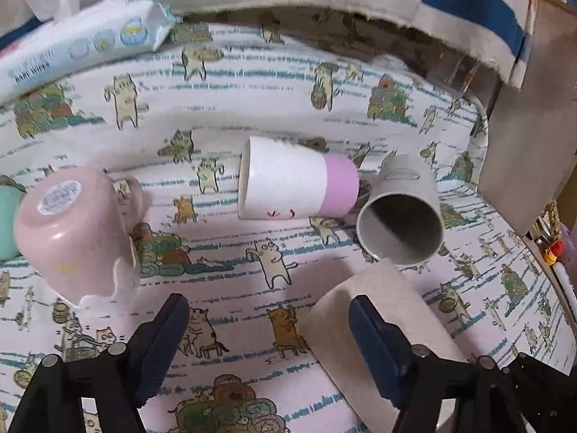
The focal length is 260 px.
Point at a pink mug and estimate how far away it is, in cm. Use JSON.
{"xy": [74, 224], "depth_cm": 11.9}
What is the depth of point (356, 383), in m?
0.13
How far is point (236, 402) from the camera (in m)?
0.14
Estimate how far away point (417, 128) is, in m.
0.32
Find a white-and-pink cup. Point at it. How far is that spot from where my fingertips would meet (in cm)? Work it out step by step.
Where the fingertips would meet: pixel (265, 296), depth ≈ 13.1 cm
White-and-pink cup: pixel (287, 181), depth ≈ 21.6 cm
Ahead = object depth − fingertip depth = 21.6 − 13.1 = 8.5 cm
Right of the fingertips ≈ 1.8 cm
Down from the fingertips ≈ -7.6 cm
Total distance = √(ahead² + right² + down²) = √(8.5² + 1.8² + (-7.6)²) = 11.5 cm
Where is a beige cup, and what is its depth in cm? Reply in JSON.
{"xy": [398, 224], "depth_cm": 27.4}
